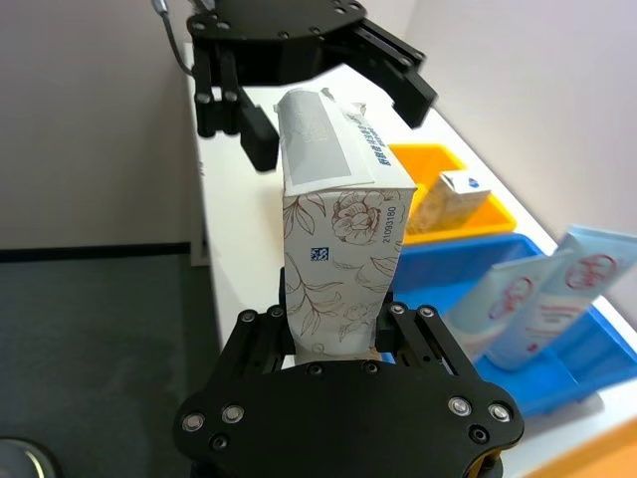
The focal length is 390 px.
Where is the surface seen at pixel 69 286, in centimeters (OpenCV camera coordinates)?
(-70.1, 13.7, 108.2)

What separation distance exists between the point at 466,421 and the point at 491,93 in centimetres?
67.5

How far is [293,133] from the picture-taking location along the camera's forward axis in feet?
0.467

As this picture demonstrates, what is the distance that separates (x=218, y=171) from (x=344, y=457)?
1.609 feet

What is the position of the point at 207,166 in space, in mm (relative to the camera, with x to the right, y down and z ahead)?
(-159, -99, 549)

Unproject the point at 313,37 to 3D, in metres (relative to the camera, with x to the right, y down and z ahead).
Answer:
(-0.003, -0.094, 0.183)

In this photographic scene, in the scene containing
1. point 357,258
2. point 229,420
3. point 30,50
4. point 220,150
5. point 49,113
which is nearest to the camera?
point 229,420

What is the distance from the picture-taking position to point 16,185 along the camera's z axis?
3.083 ft

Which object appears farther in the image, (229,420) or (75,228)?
(75,228)

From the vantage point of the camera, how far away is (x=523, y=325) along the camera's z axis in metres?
0.354

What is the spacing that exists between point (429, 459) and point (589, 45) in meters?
0.584

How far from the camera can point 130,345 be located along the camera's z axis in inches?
38.89

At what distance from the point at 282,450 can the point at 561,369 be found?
16.67 inches

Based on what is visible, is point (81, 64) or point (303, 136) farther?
point (81, 64)

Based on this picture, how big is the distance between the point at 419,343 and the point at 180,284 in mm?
1086

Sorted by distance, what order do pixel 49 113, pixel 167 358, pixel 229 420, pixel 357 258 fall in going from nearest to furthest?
pixel 229 420 → pixel 357 258 → pixel 49 113 → pixel 167 358

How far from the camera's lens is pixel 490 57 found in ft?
2.136

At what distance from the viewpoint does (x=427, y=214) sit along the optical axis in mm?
479

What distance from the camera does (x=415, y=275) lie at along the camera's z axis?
1.384 feet

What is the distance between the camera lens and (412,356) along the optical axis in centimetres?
13.8

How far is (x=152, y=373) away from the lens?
0.945 meters

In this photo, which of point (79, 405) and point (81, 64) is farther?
point (79, 405)

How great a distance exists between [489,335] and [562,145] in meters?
0.397
